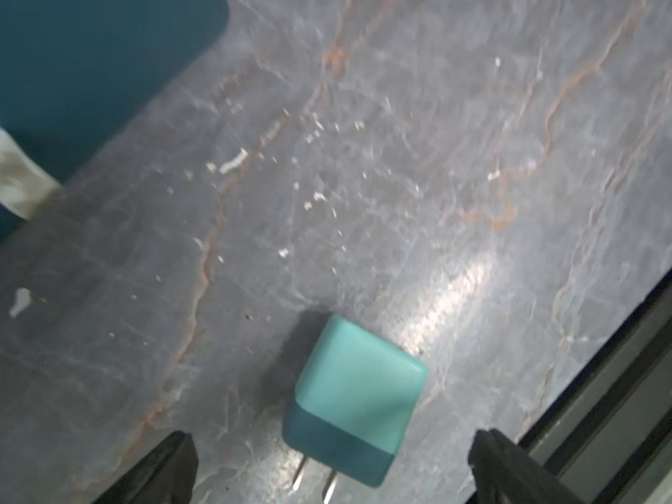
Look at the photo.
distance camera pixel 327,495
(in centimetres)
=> That's 13.1 cm.
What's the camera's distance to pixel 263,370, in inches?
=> 5.1 in, roughly.
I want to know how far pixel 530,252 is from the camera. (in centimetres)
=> It's roughly 14.8 cm from the lens.
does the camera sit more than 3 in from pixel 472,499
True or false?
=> true
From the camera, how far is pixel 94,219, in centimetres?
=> 12.6 cm or so.
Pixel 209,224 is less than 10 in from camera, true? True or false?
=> true
